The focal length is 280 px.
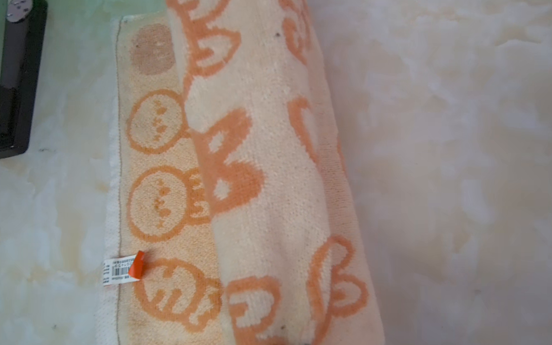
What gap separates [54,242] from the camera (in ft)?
0.689

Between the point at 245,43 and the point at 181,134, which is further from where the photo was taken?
the point at 181,134

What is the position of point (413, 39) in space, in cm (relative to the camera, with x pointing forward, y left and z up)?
(19.7, -9.5, 8.5)

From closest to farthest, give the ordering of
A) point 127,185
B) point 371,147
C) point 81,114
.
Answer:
point 371,147, point 127,185, point 81,114

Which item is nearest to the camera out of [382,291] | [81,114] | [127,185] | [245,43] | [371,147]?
[245,43]

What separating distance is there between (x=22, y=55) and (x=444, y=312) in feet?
1.214

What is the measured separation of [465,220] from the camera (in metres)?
0.153

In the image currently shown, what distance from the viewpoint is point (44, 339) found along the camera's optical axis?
0.616 feet

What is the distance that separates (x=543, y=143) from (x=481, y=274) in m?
0.082

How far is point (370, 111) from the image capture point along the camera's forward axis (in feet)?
0.615

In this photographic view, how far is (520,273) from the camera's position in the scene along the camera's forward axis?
139mm

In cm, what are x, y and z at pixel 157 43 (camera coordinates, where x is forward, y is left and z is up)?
(24.7, 9.6, 9.7)

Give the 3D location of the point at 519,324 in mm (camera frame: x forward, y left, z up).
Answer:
(131, -128, -75)

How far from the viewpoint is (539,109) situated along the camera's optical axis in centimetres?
16.4

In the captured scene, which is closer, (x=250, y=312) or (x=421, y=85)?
(x=250, y=312)

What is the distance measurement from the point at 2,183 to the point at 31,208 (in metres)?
0.038

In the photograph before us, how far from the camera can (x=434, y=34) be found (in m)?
0.195

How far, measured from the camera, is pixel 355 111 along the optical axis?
19.0 cm

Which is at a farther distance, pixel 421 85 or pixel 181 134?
pixel 181 134

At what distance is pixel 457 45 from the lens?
0.619ft

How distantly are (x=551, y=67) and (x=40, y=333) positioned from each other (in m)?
0.369

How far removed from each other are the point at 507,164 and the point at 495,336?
0.091 metres

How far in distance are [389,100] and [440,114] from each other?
3.2 cm
